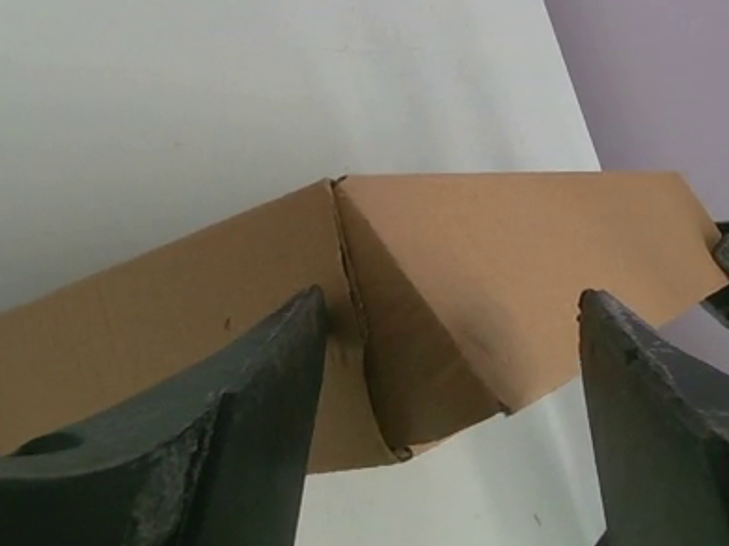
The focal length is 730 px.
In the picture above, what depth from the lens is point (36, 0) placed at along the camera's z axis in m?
0.338

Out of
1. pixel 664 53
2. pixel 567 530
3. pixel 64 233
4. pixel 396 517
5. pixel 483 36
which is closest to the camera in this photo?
pixel 64 233

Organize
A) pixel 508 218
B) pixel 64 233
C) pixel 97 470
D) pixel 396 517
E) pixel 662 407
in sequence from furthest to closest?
pixel 396 517
pixel 64 233
pixel 508 218
pixel 662 407
pixel 97 470

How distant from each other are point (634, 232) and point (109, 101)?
0.808 feet

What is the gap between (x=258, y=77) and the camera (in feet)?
1.398

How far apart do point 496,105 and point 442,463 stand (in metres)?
0.322

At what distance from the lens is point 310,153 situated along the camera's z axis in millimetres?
442

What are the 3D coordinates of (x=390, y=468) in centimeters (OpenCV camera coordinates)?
(1.6, 11.0, 42.3)

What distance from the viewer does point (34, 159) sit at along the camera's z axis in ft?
1.053

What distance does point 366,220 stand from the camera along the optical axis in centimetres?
15.9

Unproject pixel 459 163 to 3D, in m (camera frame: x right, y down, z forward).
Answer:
(0.074, -0.086, 0.558)

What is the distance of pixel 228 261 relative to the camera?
186mm

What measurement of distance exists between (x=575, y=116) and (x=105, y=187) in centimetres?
54.5

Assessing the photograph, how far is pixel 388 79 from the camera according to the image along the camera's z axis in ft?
1.699

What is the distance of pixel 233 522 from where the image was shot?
0.097 meters

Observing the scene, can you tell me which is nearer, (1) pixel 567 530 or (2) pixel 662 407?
(2) pixel 662 407

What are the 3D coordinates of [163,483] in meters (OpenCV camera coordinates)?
(-0.019, 0.020, 0.075)

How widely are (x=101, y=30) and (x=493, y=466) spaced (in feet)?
1.154

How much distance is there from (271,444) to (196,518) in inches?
1.16

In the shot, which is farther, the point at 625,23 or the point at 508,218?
the point at 625,23

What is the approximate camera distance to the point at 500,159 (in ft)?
1.989

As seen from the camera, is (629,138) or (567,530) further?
(629,138)

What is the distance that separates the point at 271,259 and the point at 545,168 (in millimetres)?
533
